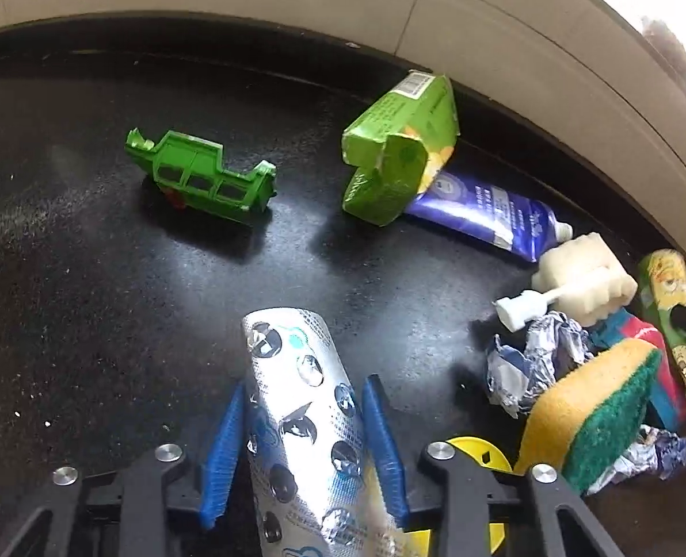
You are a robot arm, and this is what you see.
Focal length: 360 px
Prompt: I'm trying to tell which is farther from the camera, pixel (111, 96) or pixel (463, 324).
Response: Pixel (111, 96)

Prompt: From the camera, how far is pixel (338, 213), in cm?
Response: Approx. 17.4 cm

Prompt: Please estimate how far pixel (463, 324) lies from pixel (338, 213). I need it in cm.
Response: Approx. 8.1 cm

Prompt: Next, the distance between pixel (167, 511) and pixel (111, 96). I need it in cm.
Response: Approx. 25.8 cm

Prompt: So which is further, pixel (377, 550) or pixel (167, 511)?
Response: Pixel (377, 550)

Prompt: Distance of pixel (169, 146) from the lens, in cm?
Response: Approx. 13.3 cm

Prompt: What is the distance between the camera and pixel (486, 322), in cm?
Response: Approx. 16.5 cm

